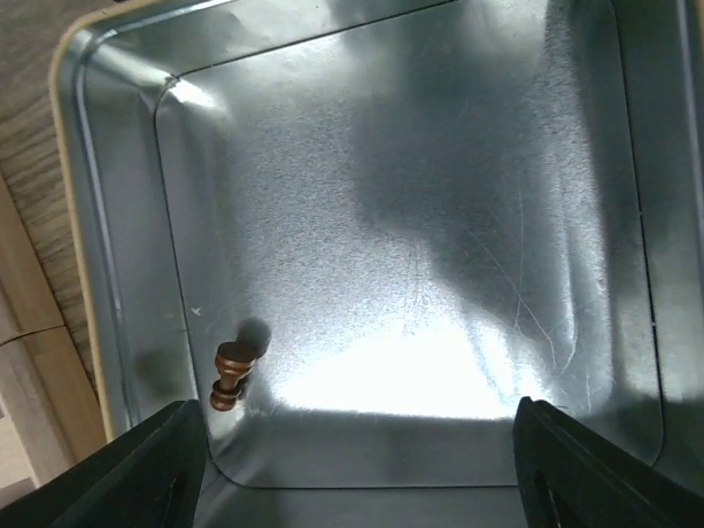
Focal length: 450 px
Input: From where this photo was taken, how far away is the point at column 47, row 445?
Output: Depth: 19.4 cm.
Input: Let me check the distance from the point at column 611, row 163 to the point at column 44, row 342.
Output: Looks like 24.6 cm.
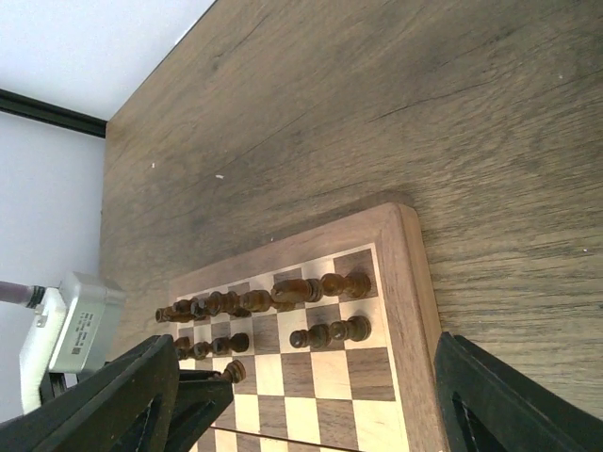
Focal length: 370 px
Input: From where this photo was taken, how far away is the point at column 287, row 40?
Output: Depth: 35.3 cm.
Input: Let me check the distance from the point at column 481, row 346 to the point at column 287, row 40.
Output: Looks like 30.9 cm.
